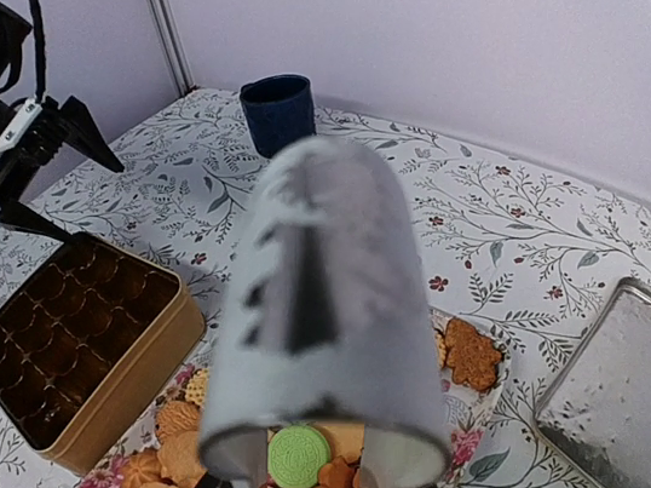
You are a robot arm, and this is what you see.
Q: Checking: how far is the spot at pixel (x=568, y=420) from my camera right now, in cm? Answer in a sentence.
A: The estimated depth of the spot at pixel (x=568, y=420) from the camera is 23.9 centimetres.
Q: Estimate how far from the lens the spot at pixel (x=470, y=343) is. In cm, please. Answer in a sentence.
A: The camera sees the spot at pixel (x=470, y=343) at a depth of 27.8 centimetres.
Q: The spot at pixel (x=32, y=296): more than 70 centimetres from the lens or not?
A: No.
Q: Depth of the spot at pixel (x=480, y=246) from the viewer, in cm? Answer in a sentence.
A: From the lens, the spot at pixel (x=480, y=246) is about 37.3 centimetres away.
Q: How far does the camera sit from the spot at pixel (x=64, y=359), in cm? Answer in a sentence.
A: The spot at pixel (x=64, y=359) is at a depth of 27.9 centimetres.
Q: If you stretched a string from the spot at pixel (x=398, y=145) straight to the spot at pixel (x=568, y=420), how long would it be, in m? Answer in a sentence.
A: The spot at pixel (x=398, y=145) and the spot at pixel (x=568, y=420) sit about 0.376 metres from each other.
